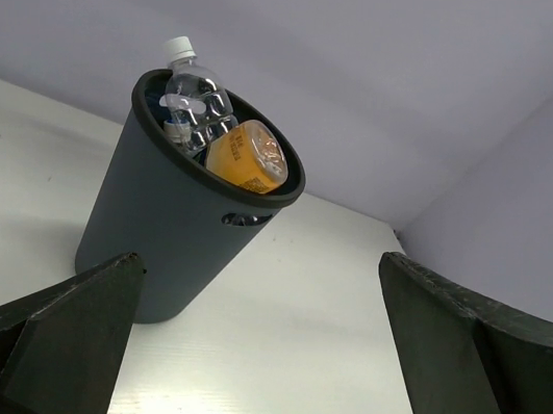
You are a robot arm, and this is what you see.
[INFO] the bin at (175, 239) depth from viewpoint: 36.7 cm
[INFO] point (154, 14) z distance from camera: 63.8 cm
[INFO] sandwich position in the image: sandwich not found
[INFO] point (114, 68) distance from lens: 68.1 cm
